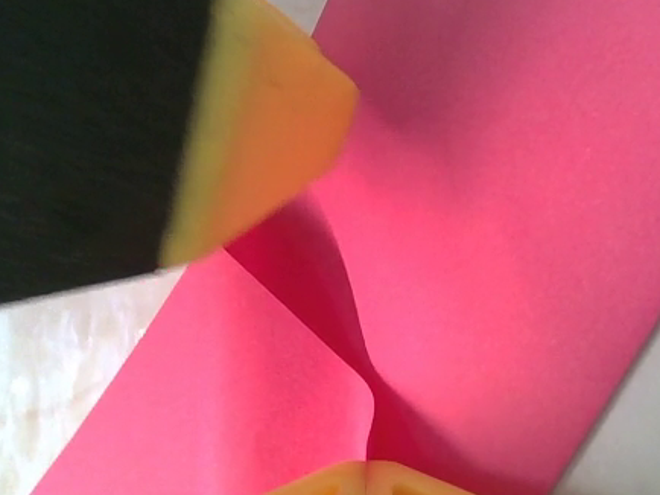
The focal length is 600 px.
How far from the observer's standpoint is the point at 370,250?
11.3 cm

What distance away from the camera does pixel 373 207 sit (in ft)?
0.376

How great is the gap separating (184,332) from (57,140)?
0.098 meters

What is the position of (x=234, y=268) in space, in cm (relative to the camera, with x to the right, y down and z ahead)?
(-2.2, 0.5, 14.1)

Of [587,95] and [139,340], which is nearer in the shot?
[587,95]

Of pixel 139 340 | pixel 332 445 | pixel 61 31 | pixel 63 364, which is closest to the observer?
pixel 61 31

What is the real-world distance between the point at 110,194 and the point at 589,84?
0.228 feet

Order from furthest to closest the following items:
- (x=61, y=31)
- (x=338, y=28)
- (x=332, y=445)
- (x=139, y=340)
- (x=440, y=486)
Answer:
(x=139, y=340), (x=338, y=28), (x=332, y=445), (x=440, y=486), (x=61, y=31)

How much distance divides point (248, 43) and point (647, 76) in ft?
0.187

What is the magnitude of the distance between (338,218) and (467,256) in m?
0.032

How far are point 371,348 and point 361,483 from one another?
3.0 centimetres

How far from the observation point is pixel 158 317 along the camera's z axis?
0.158m

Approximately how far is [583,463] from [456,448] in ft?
0.065

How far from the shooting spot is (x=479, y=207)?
9.8 centimetres

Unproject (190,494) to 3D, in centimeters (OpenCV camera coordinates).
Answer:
(-3.1, 5.5, 13.4)

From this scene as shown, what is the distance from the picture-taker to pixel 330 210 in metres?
0.123

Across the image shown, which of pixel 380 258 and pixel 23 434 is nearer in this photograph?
pixel 380 258

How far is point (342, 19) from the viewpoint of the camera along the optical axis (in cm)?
13.1

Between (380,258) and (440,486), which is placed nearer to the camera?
(440,486)

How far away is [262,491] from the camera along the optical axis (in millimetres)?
117

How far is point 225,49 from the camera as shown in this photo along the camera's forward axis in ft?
0.204

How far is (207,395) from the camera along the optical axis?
5.40 inches

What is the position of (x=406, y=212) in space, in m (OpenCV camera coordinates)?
(0.014, -0.006, 0.108)
